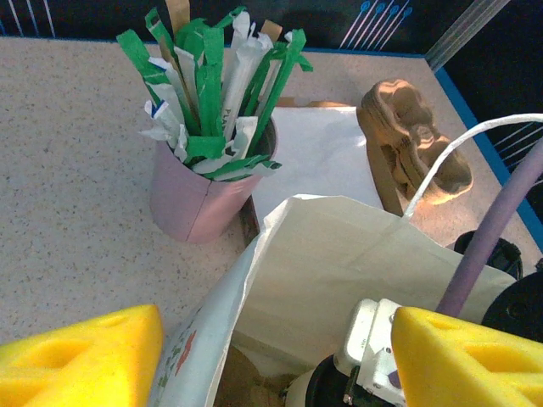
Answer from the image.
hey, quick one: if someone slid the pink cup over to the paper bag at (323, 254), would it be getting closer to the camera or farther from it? closer
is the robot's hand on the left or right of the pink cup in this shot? right
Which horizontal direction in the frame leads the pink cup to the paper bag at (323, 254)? right
